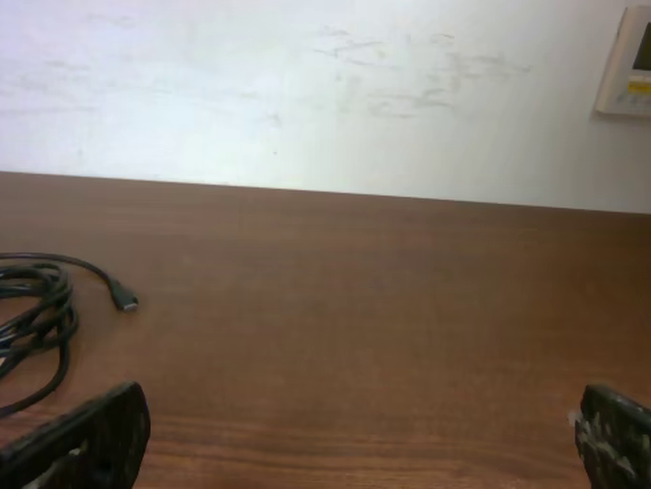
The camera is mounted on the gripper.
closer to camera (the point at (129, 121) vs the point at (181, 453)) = The point at (181, 453)
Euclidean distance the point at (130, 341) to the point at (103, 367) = 1.2 inches
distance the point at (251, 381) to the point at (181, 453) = 2.6 inches
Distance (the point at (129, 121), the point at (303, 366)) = 17.2 inches
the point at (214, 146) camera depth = 24.0 inches
